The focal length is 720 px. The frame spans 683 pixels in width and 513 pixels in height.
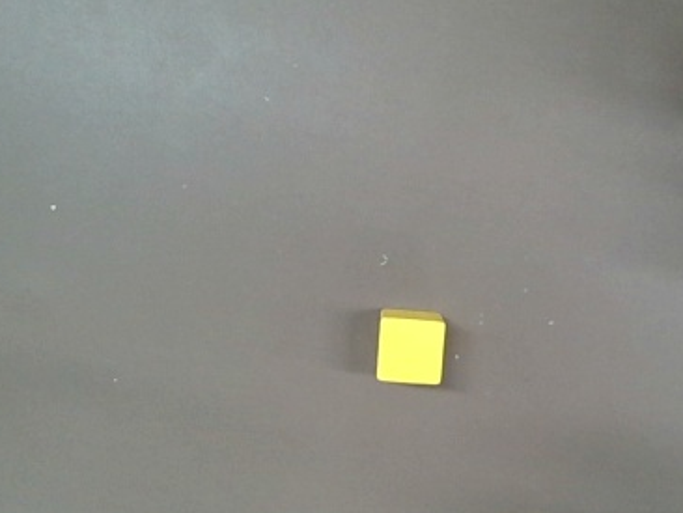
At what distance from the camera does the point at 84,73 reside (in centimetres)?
59.8

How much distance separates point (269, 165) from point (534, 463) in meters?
0.331

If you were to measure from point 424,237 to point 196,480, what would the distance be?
0.279 m

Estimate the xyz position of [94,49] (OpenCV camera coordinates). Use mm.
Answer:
(-188, -159, 596)

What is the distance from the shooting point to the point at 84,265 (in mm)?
611

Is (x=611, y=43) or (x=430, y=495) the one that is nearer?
(x=611, y=43)

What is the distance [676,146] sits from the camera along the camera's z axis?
1.836ft

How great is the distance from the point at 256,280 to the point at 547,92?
27.8cm

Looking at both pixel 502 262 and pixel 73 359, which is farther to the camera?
pixel 73 359

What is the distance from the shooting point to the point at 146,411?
0.616 metres

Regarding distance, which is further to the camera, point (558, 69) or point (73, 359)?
point (73, 359)

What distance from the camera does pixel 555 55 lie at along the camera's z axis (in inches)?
22.16

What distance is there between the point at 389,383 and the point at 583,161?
0.241 meters

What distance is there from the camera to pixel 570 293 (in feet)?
1.893

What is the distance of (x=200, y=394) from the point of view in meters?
0.611

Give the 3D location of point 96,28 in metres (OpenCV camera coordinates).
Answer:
(-0.186, -0.174, 0.594)

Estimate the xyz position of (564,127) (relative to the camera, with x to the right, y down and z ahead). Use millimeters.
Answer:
(179, -103, 567)

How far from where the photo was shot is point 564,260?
0.575m

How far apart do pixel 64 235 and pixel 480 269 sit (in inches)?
13.16

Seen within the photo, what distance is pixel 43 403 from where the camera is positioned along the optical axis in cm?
62.4

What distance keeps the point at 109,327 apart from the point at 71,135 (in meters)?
0.154
